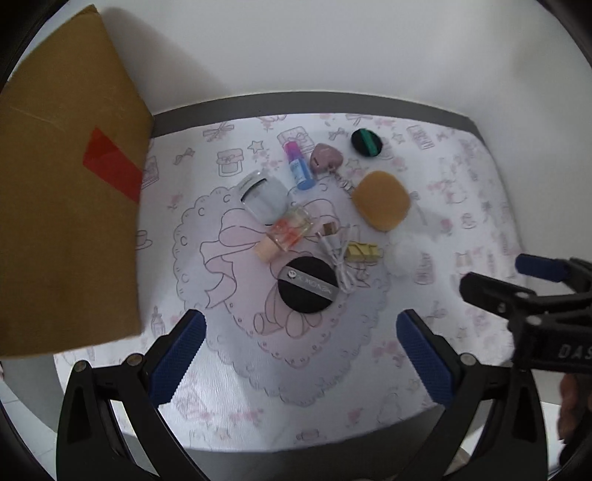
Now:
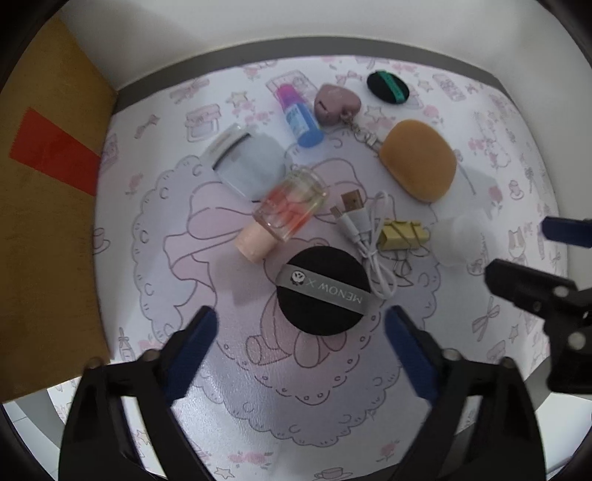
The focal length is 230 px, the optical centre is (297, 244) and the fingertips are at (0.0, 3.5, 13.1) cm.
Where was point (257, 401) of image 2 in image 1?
[257, 362]
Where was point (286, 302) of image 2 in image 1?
[284, 290]
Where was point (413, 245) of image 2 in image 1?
[368, 259]
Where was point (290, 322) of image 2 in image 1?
[285, 303]
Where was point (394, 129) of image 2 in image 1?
[365, 179]
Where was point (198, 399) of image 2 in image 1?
[213, 361]
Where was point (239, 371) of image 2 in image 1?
[247, 338]
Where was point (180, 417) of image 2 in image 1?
[196, 378]
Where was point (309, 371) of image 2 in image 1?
[295, 341]
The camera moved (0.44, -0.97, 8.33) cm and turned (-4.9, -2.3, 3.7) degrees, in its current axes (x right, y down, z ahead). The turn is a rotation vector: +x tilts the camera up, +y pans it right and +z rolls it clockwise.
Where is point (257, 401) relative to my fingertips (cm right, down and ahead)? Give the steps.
In image 1: (257, 362)
Lens distortion: too large to triangulate
Depth ≈ 13.4 cm
Right of the camera ≈ -2.8 cm
Down from the camera ≈ 11.3 cm
Offset = (right, down, depth) − fingertips = (-2.8, 11.3, 13.4) − (0.0, 3.5, 13.1) = (-2.8, 7.8, 0.3) cm
Would closing now pinch that exact spot? no
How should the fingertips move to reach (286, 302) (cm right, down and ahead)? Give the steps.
In image 1: (284, 290)
Lens distortion: small
Without the rotation = (284, 290) rotated by (4.9, 2.3, -3.7) degrees = (296, 270)
Parallax in y = 270 − 302 = -32 px
Pixels from centre = 270 − 244 = 26 px
Depth = (focal length × move down − pixels from centre × move ahead) ÷ parallax = (230 × (-0.97) − 26 × 8.33) ÷ (-32) = (-223.1 − 216.58) ÷ (-32) = -439.68 ÷ (-32) = 13.7 cm
Right of the camera = (x − centre x) × depth ÷ focal length = (286 − 297) × 13.7 ÷ 230 = -0.7 cm
Down from the camera = (y − centre y) × depth ÷ focal length = (302 − 244) × 13.7 ÷ 230 = 3.5 cm
Offset = (right, down, depth) − fingertips = (-0.7, 3.5, 13.7) − (0.0, 3.5, 13.1) = (-0.7, 0.0, 0.6) cm
Would closing now pinch that exact spot? maybe
